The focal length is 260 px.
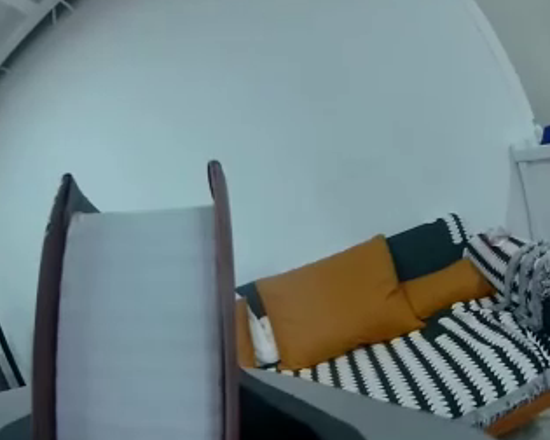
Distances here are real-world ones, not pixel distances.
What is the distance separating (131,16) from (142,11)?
2.72 inches

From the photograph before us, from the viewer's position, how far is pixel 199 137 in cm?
116.1

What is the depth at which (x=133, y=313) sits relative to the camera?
2.43 inches

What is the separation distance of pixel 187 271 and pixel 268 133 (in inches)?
44.91

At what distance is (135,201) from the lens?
3.955 feet

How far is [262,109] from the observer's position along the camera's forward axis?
1.14 meters

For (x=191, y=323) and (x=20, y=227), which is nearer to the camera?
(x=191, y=323)

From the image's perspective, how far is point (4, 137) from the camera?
1.23 meters

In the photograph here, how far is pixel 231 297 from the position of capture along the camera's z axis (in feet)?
0.24

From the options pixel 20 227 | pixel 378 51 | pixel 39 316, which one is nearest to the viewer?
pixel 39 316

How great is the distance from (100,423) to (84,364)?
17mm

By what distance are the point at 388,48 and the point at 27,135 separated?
213.0 cm

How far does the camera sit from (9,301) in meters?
1.36

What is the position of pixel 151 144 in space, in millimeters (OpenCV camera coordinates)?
(-585, -389, 1176)

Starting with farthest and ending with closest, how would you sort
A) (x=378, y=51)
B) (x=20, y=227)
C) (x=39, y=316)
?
(x=20, y=227) → (x=378, y=51) → (x=39, y=316)

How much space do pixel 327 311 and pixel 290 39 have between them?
1130mm

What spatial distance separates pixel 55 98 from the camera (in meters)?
1.18

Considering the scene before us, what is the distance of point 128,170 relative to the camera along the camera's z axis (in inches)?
46.93

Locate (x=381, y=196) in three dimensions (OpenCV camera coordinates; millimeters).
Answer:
(445, -98, 1145)

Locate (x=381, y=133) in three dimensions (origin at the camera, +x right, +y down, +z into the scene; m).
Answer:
(0.451, -0.352, 1.122)

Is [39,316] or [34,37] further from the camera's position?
[34,37]

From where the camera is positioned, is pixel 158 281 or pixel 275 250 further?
pixel 275 250

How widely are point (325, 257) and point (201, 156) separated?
691 millimetres
